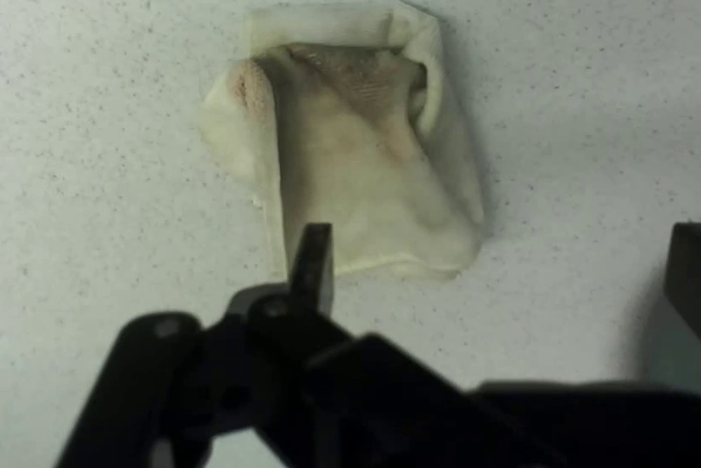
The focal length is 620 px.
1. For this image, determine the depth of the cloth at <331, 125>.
Somewhere near 32.4 cm.
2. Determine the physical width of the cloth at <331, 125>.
Close to 14.4 cm.
